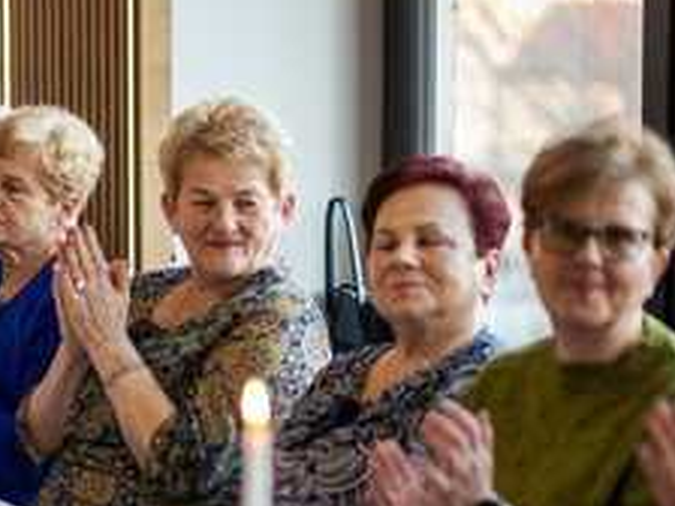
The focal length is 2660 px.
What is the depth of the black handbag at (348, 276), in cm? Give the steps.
Edges: (330, 198), (375, 345)
Actual size ≈ 29.4 cm
Size in the image = √((375 − 330)² + (345 − 198)²) = 154 px
Distance from the camera = focal length × actual size ÷ size in the image = 2660 × 29.4 ÷ 154 = 507.8 cm
